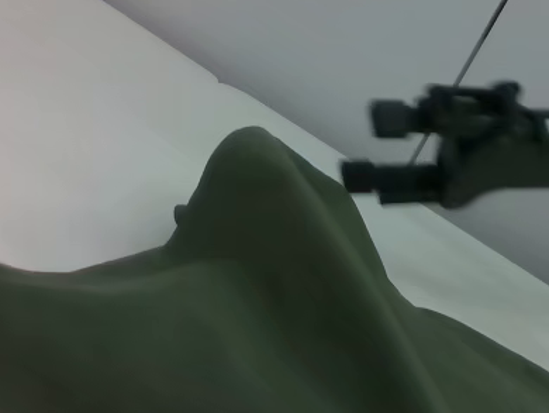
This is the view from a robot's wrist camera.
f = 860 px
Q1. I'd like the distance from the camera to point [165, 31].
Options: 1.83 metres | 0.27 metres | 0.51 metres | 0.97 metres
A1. 0.97 metres

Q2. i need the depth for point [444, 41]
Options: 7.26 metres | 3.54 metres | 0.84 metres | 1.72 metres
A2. 0.84 metres

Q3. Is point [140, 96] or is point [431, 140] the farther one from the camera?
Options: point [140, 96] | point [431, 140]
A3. point [431, 140]

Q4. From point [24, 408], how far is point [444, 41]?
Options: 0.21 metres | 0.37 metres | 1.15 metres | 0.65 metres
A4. 0.65 metres

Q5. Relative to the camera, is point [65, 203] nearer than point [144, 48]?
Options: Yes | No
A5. Yes

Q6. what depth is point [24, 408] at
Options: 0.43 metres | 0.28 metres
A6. 0.28 metres

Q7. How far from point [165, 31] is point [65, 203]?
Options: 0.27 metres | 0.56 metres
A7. 0.56 metres

